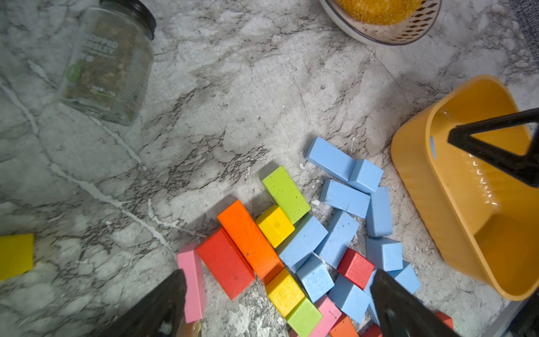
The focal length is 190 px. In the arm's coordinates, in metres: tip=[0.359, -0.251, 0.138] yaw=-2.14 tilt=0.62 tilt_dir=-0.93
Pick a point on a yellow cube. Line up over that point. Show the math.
Yellow cube: at (276, 226)
Where the gripper would land: (249, 233)
Offset right in the picture ≈ 0.025 m
Offset up in the picture ≈ 0.009 m
Picture right, in the arm's axes = (cos(yaw), sin(yaw)) = (cos(-2.14), sin(-2.14)) = (-0.539, -0.842)
Picture up, in the arm's axes = (-sin(yaw), cos(yaw)) = (0.842, -0.539)
Move = offset right × picture right + offset up × picture up = 0.025 × (-0.539, -0.842) + 0.009 × (0.842, -0.539) = (-0.006, -0.026) m
New position = tip + move = (0.359, -0.251) + (-0.006, -0.026) = (0.353, -0.277) m
Length of the move = √((-0.006)² + (-0.026)²) = 0.027 m
Lined up before moving (within 0.02 m)? 0.027 ≥ 0.02, so no
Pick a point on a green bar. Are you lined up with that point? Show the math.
Green bar: at (279, 184)
Where the gripper would land: (249, 233)
Offset right in the picture ≈ 0.033 m
Offset up in the picture ≈ 0.049 m
Picture right, in the arm's axes = (cos(yaw), sin(yaw)) = (cos(-2.14), sin(-2.14)) = (-0.539, -0.842)
Picture up, in the arm's axes = (-sin(yaw), cos(yaw)) = (0.842, -0.539)
Move = offset right × picture right + offset up × picture up = 0.033 × (-0.539, -0.842) + 0.049 × (0.842, -0.539) = (0.023, -0.054) m
New position = tip + move = (0.359, -0.251) + (0.023, -0.054) = (0.382, -0.305) m
Length of the move = √(0.023² + (-0.054)²) = 0.059 m
Lined up (within 0.02 m)? 0.059 ≥ 0.02, so no
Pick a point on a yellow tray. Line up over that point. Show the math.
Yellow tray: at (476, 206)
Where the gripper would land: (249, 233)
Offset right in the picture ≈ 0.352 m
Offset up in the picture ≈ 0.021 m
Picture right, in the arm's axes = (cos(yaw), sin(yaw)) = (cos(-2.14), sin(-2.14)) = (-0.539, -0.842)
Picture up, in the arm's axes = (-sin(yaw), cos(yaw)) = (0.842, -0.539)
Move = offset right × picture right + offset up × picture up = 0.352 × (-0.539, -0.842) + 0.021 × (0.842, -0.539) = (-0.172, -0.308) m
New position = tip + move = (0.359, -0.251) + (-0.172, -0.308) = (0.187, -0.559) m
Length of the move = √((-0.172)² + (-0.308)²) = 0.353 m
Lined up before moving (within 0.02 m)? 0.353 ≥ 0.02, so no
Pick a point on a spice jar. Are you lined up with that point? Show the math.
Spice jar: at (104, 84)
Where the gripper would land: (249, 233)
Offset right in the picture ≈ -0.126 m
Offset up in the picture ≈ 0.124 m
Picture right, in the arm's axes = (cos(yaw), sin(yaw)) = (cos(-2.14), sin(-2.14)) = (-0.539, -0.842)
Picture up, in the arm's axes = (-sin(yaw), cos(yaw)) = (0.842, -0.539)
Move = offset right × picture right + offset up × picture up = -0.126 × (-0.539, -0.842) + 0.124 × (0.842, -0.539) = (0.172, 0.039) m
New position = tip + move = (0.359, -0.251) + (0.172, 0.039) = (0.531, -0.212) m
Length of the move = √(0.172² + 0.039²) = 0.176 m
Lined up (within 0.02 m)? 0.176 ≥ 0.02, so no
